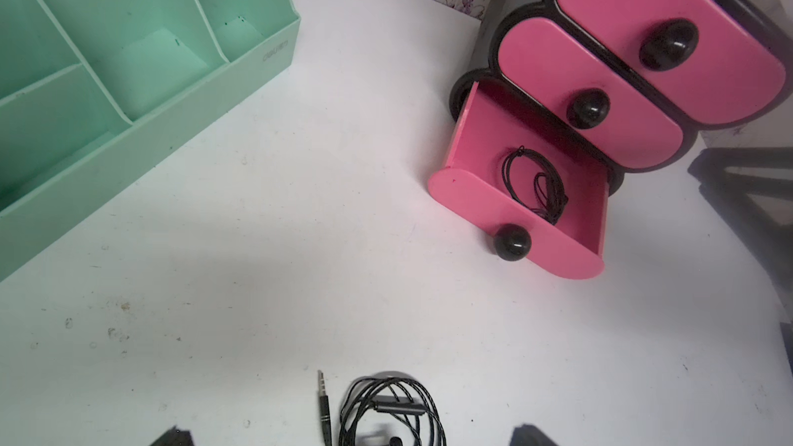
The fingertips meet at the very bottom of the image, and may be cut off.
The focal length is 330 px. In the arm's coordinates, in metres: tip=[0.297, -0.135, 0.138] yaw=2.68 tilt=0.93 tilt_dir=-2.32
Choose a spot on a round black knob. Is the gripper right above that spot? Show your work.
Round black knob: at (669, 44)
Going straight down, the gripper lands at: (279, 425)
Error right in the image ≈ 0.212 m
Error up in the image ≈ 0.215 m
Image right, in the arm's axes = (cos(yaw), sin(yaw)) = (cos(2.68), sin(2.68)) = (-0.895, 0.445)
Image up, in the arm's axes = (-sin(yaw), cos(yaw)) = (-0.445, -0.895)
Move = error right × image right + error up × image up = 0.212 × (-0.895, 0.445) + 0.215 × (-0.445, -0.895) = (-0.285, -0.098) m
Target = tip + move = (0.297, -0.135) + (-0.285, -0.098) = (0.012, -0.233) m
Length of the move = √((-0.285)² + (-0.098)²) = 0.301 m
Lined up (within 0.02 m)? 0.301 ≥ 0.02, so no
